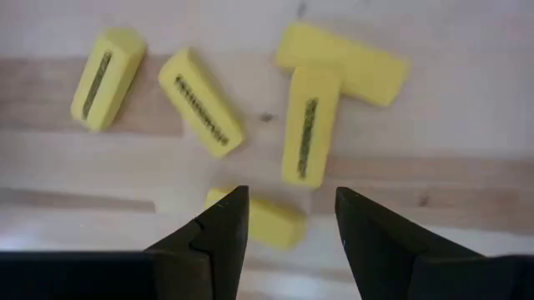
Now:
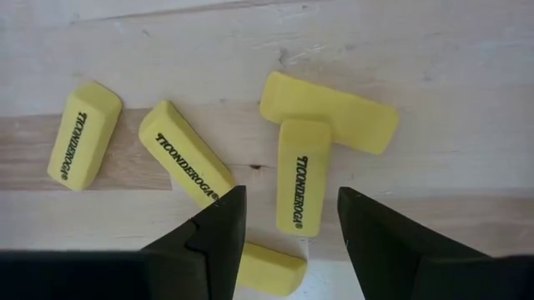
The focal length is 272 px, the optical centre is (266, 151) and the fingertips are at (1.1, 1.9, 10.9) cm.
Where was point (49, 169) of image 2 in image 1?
[72, 107]
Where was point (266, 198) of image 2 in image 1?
[273, 151]
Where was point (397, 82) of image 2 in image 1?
[407, 37]
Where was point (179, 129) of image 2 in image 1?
[197, 75]
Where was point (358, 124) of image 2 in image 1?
[367, 74]
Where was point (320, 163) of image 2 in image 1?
[327, 114]
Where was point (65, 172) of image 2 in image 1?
[85, 112]
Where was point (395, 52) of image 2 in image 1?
[408, 8]
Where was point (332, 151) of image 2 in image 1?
[340, 101]
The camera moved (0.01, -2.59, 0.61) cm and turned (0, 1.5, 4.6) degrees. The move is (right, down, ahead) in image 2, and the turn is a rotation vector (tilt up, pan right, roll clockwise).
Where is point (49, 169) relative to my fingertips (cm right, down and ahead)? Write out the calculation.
In image 1: (72, 107)
Lens distortion: small
With the camera's turn undone = (72, 107) rotated by (0, -1.5, -4.6) degrees = (58, 122)
Shift in y = 122 - 169 = -47 px
Pixels from centre = 122 - 151 = -29 px
Depth = (focal length × move down - pixels from centre × move ahead) / shift = (272 × (-2.59) - (-29) × 0.61) / (-47) = (-704.48 - (-17.69)) / (-47) = -686.79 / (-47) = 14.6 cm
Right of the camera ≈ -11.8 cm
Down from the camera ≈ 1.0 cm
From the fingertips = (right, down, depth) - fingertips = (-11.8, 1.0, 14.6) - (1.1, 1.9, 10.9) = (-12.9, -0.9, 3.7) cm
If I closed now, would that point be between the fingertips? no
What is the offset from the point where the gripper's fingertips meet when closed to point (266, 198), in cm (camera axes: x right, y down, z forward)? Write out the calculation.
In image 1: (273, 151)
Lens distortion: small
With the camera's turn undone = (273, 151) rotated by (0, -1.5, -4.6) degrees = (266, 151)
Shift in y = 151 - 198 = -47 px
Pixels from centre = 151 - 151 = 0 px
Depth = (focal length × move down - pixels from centre × move ahead) / shift = (272 × (-2.59) - 0 × 0.61) / (-47) = (-704.48 - 0) / (-47) = -704.48 / (-47) = 15.0 cm
Right of the camera = (x - centre x) × depth / focal length = (266 - 266) × 15.0 / 272 = 0.0 cm
Down from the camera = (y - centre y) × depth / focal length = (198 - 151) × 15.0 / 272 = 2.6 cm
From the fingertips = (right, down, depth) - fingertips = (0.0, 2.6, 15.0) - (1.1, 1.9, 10.9) = (-1.1, 0.7, 4.1) cm
If I closed now, would that point be between the fingertips? no
